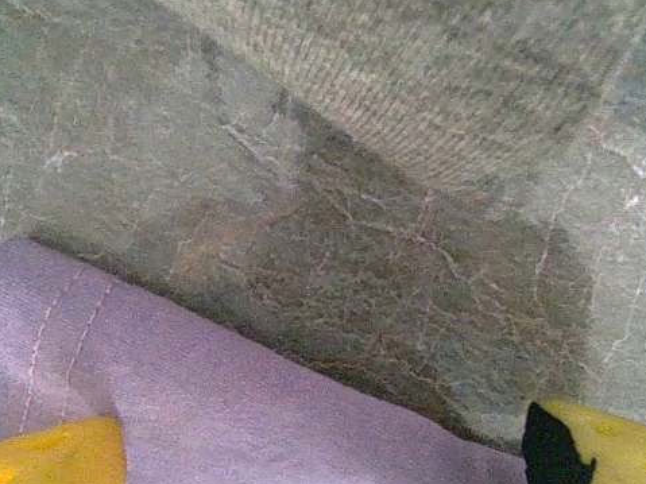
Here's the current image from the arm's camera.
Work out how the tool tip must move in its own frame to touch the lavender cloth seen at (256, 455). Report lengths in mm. left: 11 mm, then down: 5 mm, then back: 2 mm
